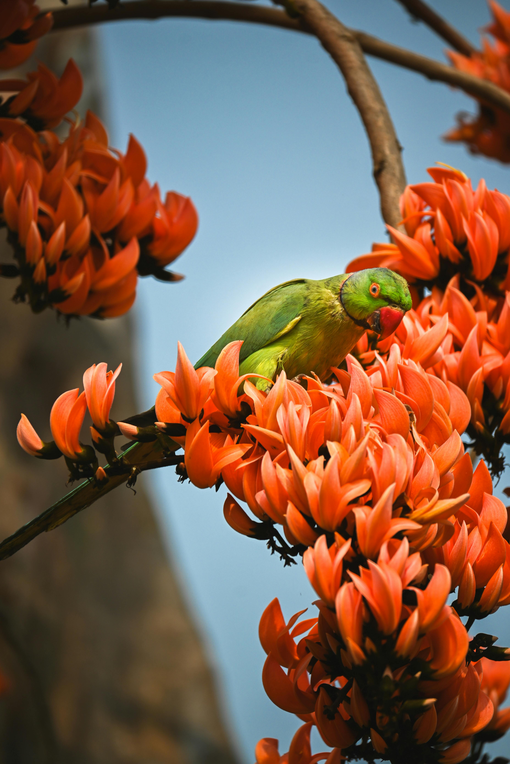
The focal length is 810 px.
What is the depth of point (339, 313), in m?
0.747
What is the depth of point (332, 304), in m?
0.749
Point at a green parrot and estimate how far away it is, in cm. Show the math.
Position in the image: (309, 325)
Endpoints: (125, 419), (405, 284)
Span in the image = sqrt((405 - 125)^2 + (419 - 284)^2) = 311 px
Physical span: about 28.9 cm
Distance from the camera = focal length * physical span / span in the image = 810 * 28.9 / 311 = 75.3 cm
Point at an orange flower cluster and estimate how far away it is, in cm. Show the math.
Position in the image: (73, 424)
Endpoints: (52, 458), (121, 364)
Span in the image = sqrt((121 - 52)^2 + (458 - 364)^2) = 117 px
Physical span: about 8.0 cm
Distance from the camera = focal length * physical span / span in the image = 810 * 8.0 / 117 = 55.4 cm
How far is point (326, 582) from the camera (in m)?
0.462
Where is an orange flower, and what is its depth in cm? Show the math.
Position in the image: (186, 385)
Endpoints: (177, 342), (196, 418)
Span in the image = sqrt((196 - 177)^2 + (418 - 342)^2) = 78 px
Physical span: about 5.3 cm
Distance from the camera = focal length * physical span / span in the image = 810 * 5.3 / 78 = 55.0 cm
